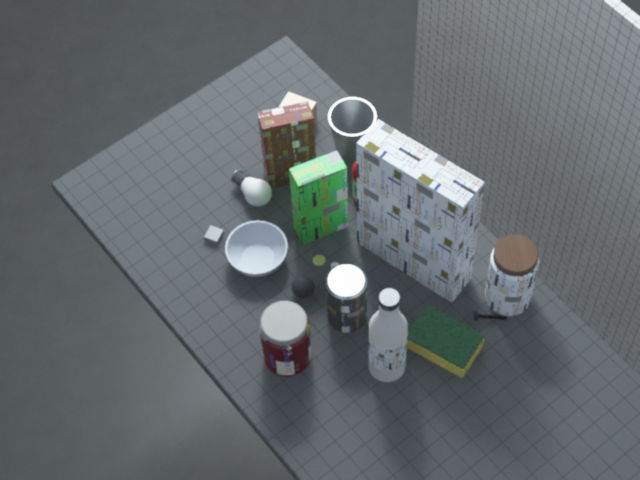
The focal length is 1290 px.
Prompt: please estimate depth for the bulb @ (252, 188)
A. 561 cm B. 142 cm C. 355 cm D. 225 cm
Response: D

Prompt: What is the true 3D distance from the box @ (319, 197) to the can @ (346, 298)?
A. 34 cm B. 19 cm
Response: B

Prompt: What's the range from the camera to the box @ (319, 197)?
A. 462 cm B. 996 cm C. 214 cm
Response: C

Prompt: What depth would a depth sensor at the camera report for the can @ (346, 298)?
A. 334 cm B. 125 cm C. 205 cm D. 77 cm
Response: C

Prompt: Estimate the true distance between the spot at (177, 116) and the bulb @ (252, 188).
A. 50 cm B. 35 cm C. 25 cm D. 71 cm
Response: C

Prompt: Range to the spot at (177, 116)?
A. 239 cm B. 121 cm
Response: A

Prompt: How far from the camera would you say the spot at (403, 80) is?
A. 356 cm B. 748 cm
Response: A

